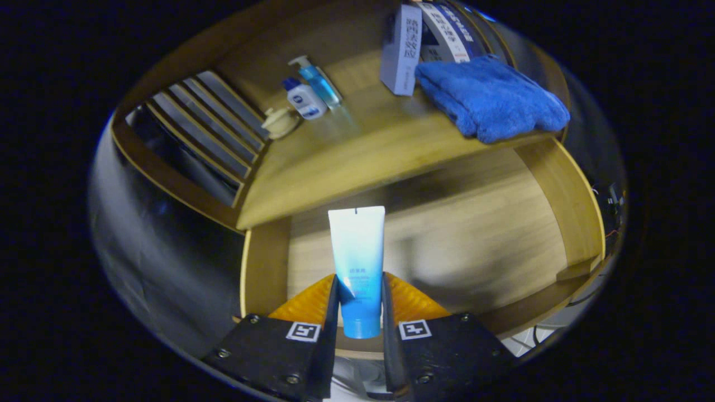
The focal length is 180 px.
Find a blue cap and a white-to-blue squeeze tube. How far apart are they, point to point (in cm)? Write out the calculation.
Blue cap: pixel (290, 84), depth ≈ 27.2 cm
White-to-blue squeeze tube: pixel (357, 257), depth ≈ 12.2 cm
Gap across the image ≈ 36.2 cm
Depth gap = 27.2 − 12.2 = 15.0 cm
Total distance = √(gap across the image² + depth gap²) = √(36.2² + 15.0²) = 39.2 cm
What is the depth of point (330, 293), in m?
0.108
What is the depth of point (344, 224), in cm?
12.1
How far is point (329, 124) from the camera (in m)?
0.311
